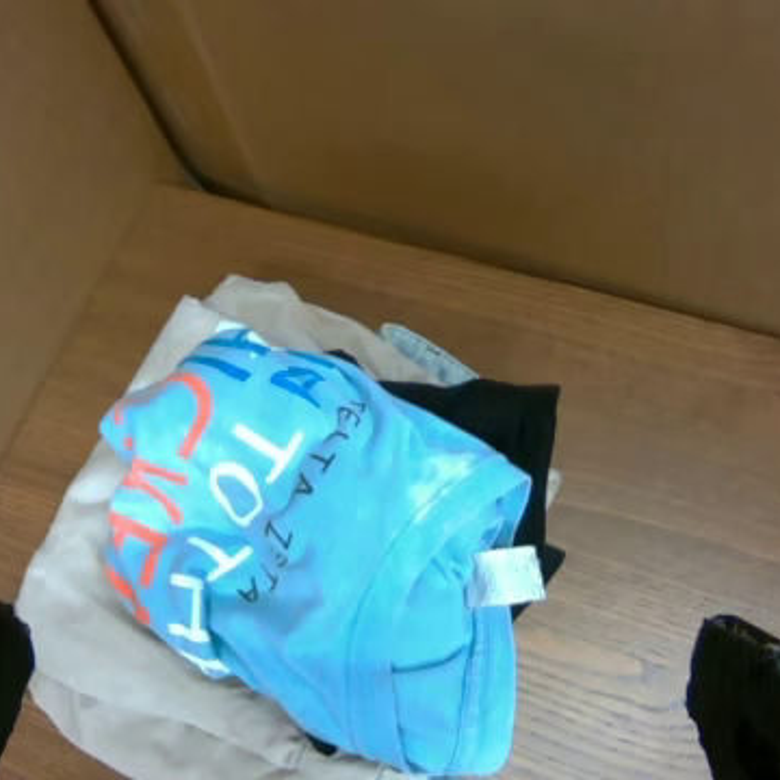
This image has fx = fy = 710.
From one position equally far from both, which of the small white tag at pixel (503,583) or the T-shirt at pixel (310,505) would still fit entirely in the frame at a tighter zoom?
the small white tag
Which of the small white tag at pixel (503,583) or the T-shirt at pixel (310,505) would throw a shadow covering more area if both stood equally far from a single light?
the T-shirt
